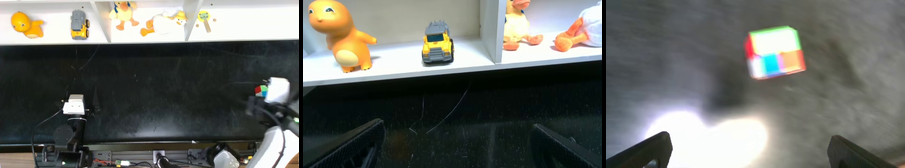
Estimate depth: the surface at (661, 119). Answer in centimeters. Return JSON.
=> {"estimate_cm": 21.0}
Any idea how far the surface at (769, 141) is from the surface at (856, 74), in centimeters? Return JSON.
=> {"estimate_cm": 16.9}
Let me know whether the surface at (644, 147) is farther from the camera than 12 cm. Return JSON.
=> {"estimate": false}
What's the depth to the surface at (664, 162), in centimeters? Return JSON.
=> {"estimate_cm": 8.8}
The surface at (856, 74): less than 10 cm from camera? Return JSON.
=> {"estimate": false}
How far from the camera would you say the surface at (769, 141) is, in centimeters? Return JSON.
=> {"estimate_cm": 23.4}
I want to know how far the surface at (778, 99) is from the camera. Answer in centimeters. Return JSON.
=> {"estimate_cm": 23.7}
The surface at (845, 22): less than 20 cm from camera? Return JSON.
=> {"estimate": false}
